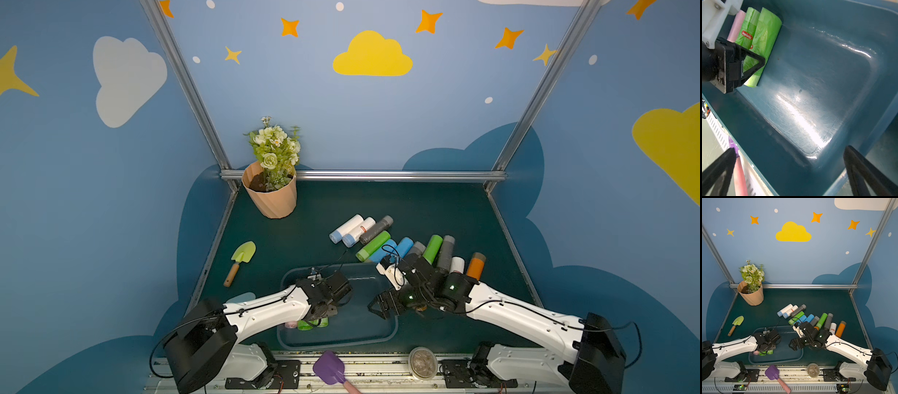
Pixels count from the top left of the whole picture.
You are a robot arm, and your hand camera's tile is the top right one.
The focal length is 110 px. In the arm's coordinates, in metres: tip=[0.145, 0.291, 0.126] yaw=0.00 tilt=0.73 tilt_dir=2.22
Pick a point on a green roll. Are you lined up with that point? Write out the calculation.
Green roll: at (768, 29)
Where the gripper would land, going straight down: (818, 130)
Gap right in the picture ≈ -0.084 m
Gap up in the picture ≈ 0.180 m
Picture right, in the arm's axes = (cos(yaw), sin(yaw)) = (cos(0.00), sin(0.00)) = (1.000, 0.000)
Picture up, in the arm's axes = (-sin(yaw), cos(yaw)) = (0.000, 1.000)
Move = gap right × picture right + gap up × picture up = -0.084 × (1.000, 0.000) + 0.180 × (0.000, 1.000) = (-0.084, 0.180) m
Goal = tip + move = (0.145, 0.291) + (-0.084, 0.180) = (0.061, 0.471) m
Distance to move = √((-0.084)² + 0.180²) = 0.199 m
Lined up (within 0.02 m)? 0.199 ≥ 0.02, so no
